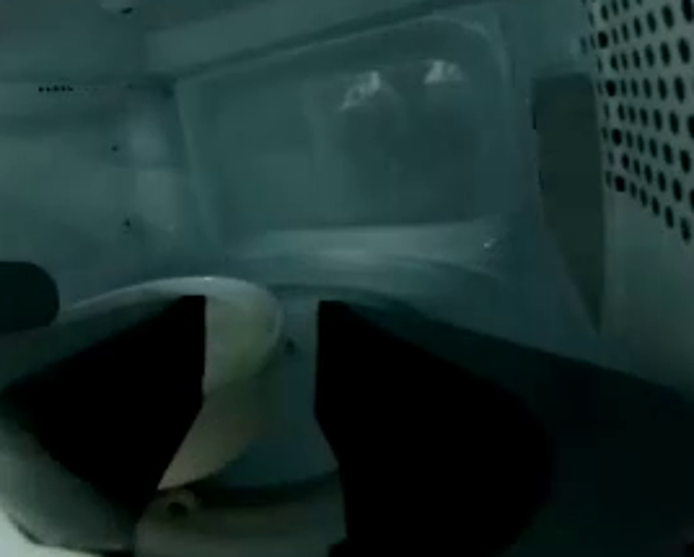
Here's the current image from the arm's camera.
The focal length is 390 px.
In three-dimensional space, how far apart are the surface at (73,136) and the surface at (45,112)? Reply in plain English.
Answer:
Somewhere around 3.0 centimeters.
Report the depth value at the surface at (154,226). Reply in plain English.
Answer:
Estimated at 32.1 centimeters.
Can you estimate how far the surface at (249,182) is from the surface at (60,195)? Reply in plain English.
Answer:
About 15.8 centimeters.
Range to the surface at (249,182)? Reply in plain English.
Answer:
Somewhere near 33.3 centimeters.
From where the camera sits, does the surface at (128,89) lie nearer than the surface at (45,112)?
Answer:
No.
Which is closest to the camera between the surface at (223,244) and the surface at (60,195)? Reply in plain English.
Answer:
The surface at (60,195) is the nearer one.
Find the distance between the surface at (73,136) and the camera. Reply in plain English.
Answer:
23.1 centimeters from the camera.
